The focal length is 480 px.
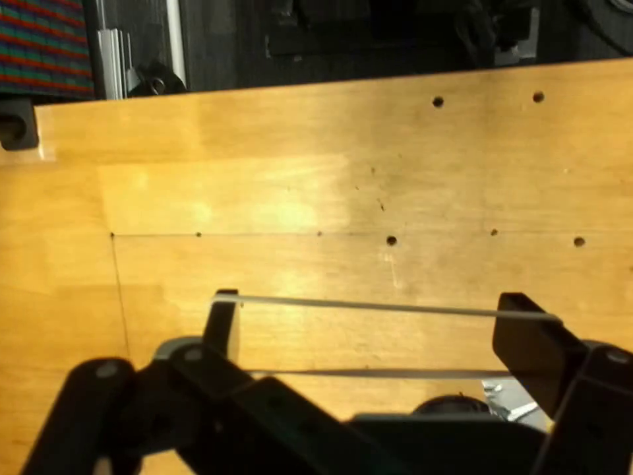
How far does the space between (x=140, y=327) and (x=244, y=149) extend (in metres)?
0.237

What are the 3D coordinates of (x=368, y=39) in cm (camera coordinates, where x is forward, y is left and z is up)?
(117.5, -12.4, 47.5)

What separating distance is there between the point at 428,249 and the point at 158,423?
38.9cm

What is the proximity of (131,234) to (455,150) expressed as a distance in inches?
13.53

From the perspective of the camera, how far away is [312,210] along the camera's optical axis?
0.480 metres

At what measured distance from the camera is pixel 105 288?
1.762 ft

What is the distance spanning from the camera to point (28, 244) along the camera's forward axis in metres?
0.543

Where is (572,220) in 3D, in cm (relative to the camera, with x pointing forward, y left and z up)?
(44.4, -22.3, 1.5)

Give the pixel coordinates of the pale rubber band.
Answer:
[368,306]

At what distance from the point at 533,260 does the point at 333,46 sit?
2.951ft

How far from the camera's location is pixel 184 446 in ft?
0.369

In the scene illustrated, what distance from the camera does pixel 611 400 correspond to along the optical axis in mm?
97

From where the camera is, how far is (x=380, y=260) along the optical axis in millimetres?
479

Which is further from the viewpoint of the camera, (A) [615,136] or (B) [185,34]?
(B) [185,34]

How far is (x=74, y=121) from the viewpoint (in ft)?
1.654

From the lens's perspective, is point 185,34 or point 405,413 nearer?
point 405,413

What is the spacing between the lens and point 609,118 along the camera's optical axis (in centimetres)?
42.4
